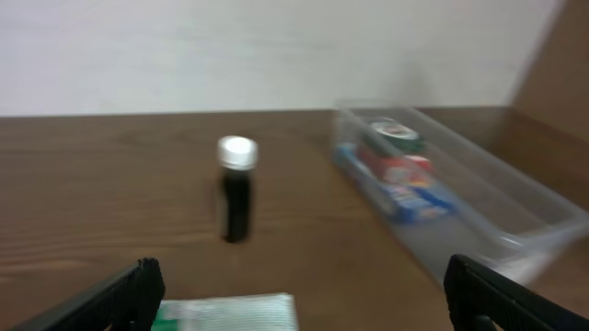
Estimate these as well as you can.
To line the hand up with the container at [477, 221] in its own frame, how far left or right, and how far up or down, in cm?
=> Go 16.8 cm right and 9.5 cm down.
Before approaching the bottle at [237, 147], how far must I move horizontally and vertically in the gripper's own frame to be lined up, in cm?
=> Move 5.5 cm left and 3.6 cm down.
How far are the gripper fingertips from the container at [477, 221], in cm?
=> 24.7 cm, roughly.
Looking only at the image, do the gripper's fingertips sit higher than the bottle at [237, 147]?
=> No.
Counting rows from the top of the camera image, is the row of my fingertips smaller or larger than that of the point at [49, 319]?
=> The row number is smaller for the fingertips.
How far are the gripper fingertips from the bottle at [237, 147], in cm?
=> 20.0 cm, roughly.
